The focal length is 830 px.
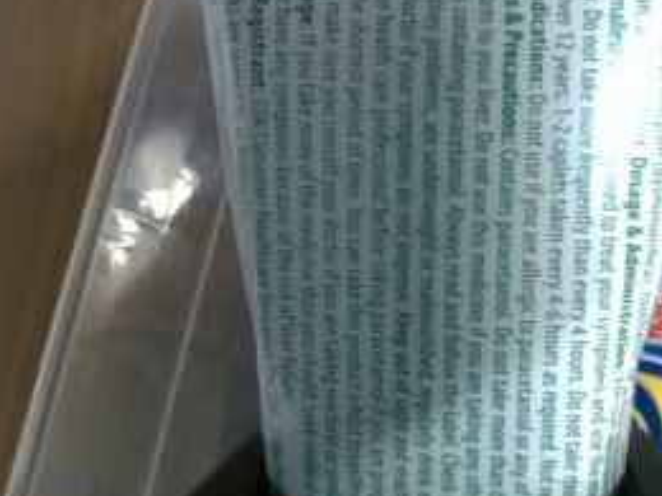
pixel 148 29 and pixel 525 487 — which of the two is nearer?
pixel 525 487

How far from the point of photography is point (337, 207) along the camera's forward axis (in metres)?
0.08

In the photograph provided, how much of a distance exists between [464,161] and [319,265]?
1.7cm

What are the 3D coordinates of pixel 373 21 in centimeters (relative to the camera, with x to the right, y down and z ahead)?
(0.4, -2.0, 7.1)

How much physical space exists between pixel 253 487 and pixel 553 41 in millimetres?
50

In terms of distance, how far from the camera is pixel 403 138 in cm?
7.3

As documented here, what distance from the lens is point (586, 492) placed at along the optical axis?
0.08 meters

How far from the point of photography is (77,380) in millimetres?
278

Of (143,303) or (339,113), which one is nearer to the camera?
(339,113)

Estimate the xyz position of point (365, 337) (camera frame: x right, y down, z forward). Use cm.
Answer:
(0.3, 0.8, 7.9)

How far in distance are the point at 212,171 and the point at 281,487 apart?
0.19 metres

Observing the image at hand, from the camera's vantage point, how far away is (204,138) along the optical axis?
0.27 meters

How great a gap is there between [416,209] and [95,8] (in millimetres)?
255

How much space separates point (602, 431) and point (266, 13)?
1.96 inches

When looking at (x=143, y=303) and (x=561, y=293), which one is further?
(x=143, y=303)

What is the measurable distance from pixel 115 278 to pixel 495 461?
21.5 cm

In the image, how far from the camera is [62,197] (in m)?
0.29

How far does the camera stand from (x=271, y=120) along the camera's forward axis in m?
0.07

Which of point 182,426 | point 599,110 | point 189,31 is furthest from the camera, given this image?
point 189,31

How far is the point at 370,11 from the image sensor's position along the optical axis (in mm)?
70

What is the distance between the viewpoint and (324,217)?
0.08 metres

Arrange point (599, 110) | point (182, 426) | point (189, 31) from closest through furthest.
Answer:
point (599, 110) → point (182, 426) → point (189, 31)

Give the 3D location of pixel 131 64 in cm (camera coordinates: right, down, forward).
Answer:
(-6.7, -6.3, 28.6)
